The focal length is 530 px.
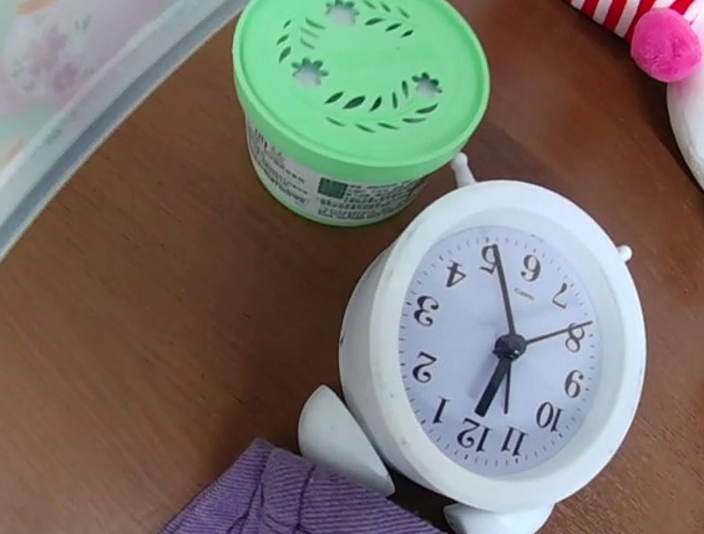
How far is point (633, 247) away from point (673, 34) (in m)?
0.088

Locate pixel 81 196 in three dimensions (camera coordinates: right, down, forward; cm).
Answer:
(-8.8, -2.5, 15.6)

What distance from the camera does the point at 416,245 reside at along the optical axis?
0.412 ft

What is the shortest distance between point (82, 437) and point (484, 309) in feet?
0.403

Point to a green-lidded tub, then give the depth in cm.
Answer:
(359, 71), 12.6 cm

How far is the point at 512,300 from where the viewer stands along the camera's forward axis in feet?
0.454

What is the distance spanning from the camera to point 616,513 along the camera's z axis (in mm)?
159

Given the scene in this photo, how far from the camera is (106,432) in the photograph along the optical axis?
139mm

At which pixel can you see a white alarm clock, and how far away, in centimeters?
(501, 357), 13.4 centimeters

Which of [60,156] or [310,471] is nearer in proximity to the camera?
[310,471]

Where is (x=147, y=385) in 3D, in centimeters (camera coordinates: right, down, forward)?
(-6.0, 3.5, 14.5)

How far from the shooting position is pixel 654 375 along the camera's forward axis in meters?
0.174

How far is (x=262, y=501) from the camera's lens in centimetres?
13.6

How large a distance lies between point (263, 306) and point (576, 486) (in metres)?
0.105

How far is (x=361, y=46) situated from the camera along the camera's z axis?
128 mm

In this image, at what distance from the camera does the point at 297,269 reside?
161mm

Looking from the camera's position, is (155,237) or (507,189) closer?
(507,189)

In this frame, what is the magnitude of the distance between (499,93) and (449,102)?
7.7 cm

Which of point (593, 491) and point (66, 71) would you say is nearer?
point (593, 491)
